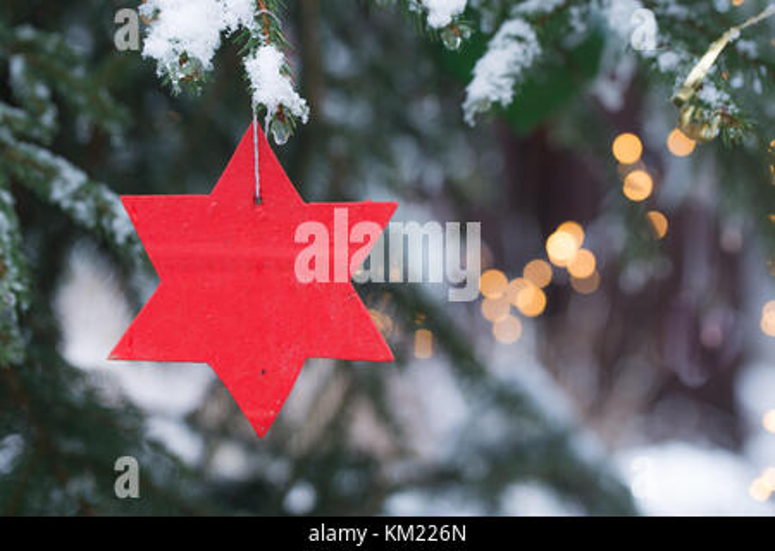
Query: gripper aperture needed for the red star ornament @ (252,283) (mm)? Leave out the unit.
Result: 87
Query: The hanging string @ (255,116) — real length (mm)? Leave out the unit.
Result: 60
Query: Tell me the distance from the viewpoint to the hanging string @ (255,116). Use mm. Leave out the unit.
Result: 242
